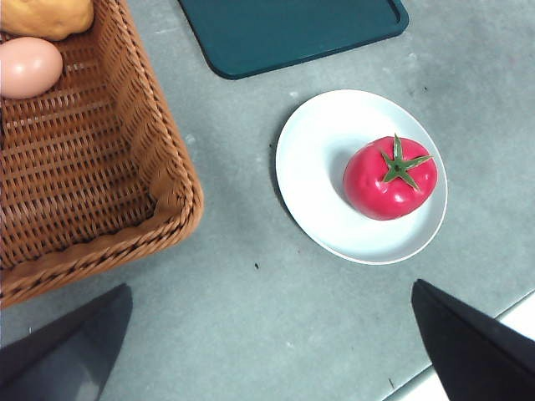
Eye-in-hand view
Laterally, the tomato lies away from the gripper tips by 101 millimetres right.
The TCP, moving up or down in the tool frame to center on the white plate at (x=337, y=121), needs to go 8 millimetres up.
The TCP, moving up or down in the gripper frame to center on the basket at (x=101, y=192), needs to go 36 millimetres down.
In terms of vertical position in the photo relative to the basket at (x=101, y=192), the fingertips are further down.
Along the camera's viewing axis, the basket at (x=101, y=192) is 325 millimetres out.
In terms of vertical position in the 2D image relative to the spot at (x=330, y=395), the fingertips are further up.
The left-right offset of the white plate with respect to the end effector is 67 millimetres right.
